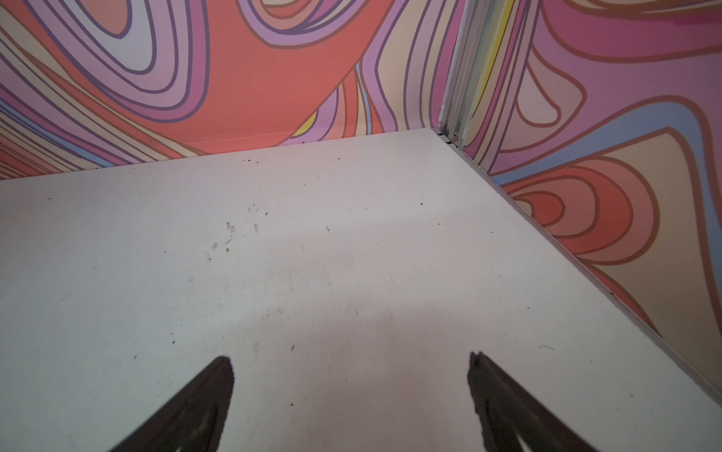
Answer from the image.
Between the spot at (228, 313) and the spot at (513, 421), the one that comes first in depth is the spot at (513, 421).
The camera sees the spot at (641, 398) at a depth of 15 cm.
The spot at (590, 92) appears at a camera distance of 25 cm.
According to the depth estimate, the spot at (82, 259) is 24 cm from the camera.
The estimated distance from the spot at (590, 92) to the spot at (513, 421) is 32 cm.
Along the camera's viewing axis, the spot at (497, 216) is 27 cm out.
